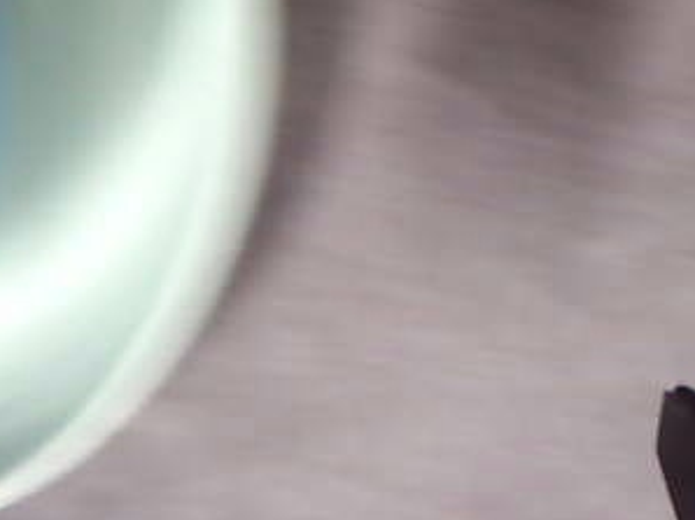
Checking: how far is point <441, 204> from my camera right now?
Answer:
Depth: 19.7 cm.
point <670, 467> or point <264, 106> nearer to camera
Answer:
Should be point <670, 467>.
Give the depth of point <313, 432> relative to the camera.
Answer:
21.1 cm, roughly.
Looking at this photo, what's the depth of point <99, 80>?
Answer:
Approximately 21.2 cm.
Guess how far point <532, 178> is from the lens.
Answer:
Maybe 19.2 cm.
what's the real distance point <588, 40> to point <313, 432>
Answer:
Approximately 9.1 cm.
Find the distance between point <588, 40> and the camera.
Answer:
The camera is 18.6 cm from point <588, 40>.
